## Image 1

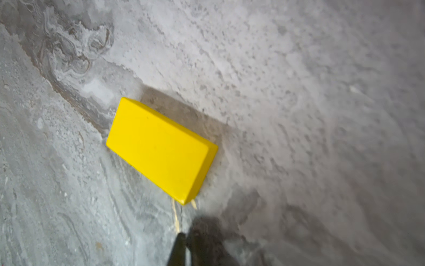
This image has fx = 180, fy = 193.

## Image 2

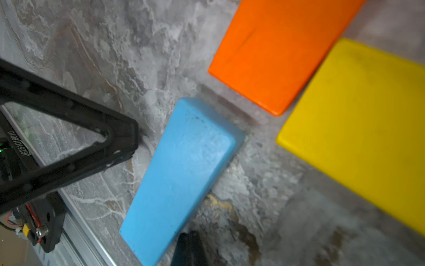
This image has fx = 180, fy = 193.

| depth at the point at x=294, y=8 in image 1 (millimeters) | 86 |
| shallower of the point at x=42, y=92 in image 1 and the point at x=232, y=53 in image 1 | point at x=232, y=53 in image 1 |
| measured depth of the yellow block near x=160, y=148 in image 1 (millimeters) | 87 |
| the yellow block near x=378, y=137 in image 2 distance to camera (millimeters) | 49 |
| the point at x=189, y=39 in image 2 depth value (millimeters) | 81 |
